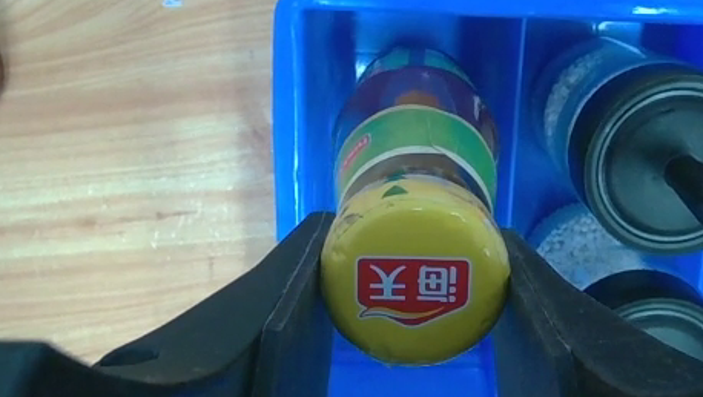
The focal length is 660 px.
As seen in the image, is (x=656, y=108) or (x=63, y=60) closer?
(x=656, y=108)

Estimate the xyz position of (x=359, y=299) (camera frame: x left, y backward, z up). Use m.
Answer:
(-0.002, -0.115, -0.017)

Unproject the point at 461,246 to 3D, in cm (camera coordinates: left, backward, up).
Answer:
(-1.9, -11.0, -0.8)

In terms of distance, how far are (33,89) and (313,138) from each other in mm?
164

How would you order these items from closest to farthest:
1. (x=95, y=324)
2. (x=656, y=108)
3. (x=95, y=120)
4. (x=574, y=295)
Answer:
(x=574, y=295), (x=656, y=108), (x=95, y=120), (x=95, y=324)

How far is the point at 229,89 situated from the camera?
0.328m

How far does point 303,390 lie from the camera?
0.353 ft

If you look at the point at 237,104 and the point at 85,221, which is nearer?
the point at 237,104

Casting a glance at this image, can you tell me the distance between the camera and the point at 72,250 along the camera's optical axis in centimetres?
36.2

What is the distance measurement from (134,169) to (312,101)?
133 millimetres

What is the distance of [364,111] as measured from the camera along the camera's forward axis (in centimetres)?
17.6

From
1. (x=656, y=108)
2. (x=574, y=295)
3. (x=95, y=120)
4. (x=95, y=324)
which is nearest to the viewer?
(x=574, y=295)

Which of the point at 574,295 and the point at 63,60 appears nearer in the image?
the point at 574,295

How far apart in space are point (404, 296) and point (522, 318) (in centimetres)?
2.4

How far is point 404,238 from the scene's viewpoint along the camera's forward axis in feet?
0.363

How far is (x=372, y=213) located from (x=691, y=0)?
16.7 cm

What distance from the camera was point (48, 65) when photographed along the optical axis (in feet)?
1.093

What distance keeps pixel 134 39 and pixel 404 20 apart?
0.428 feet

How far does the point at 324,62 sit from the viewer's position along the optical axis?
0.274 meters

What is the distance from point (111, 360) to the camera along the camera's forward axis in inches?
2.98

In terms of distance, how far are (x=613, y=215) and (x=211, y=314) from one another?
159 mm

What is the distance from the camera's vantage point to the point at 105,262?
36.3 centimetres

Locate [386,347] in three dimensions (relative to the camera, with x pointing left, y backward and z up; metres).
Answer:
(-0.006, -0.117, -0.026)
